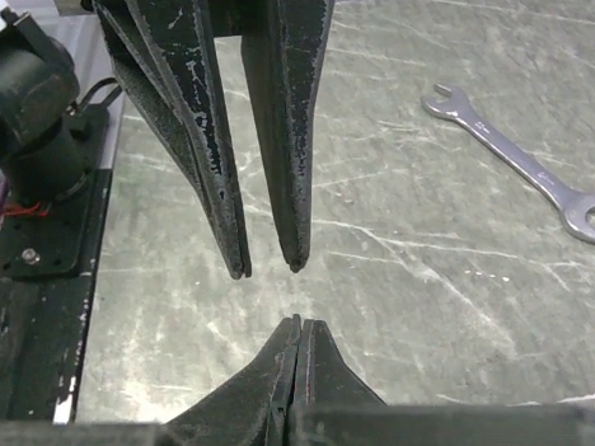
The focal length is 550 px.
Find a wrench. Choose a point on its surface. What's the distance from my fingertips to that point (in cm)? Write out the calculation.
Where the fingertips would meet: pixel (305, 333), depth: about 14.9 cm
Wrench: pixel (576, 203), depth: about 46.7 cm
Forward = object depth - fingertip depth = 46.7 - 14.9 = 31.8 cm
Right of the fingertips: about 21.8 cm
Down from the fingertips: about -7.0 cm
Total distance = sqrt(forward^2 + right^2 + down^2) = sqrt(31.8^2 + 21.8^2 + (-7.0)^2) = 39.2 cm
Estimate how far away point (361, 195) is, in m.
0.48
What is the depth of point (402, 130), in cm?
52.8
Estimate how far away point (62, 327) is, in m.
0.41
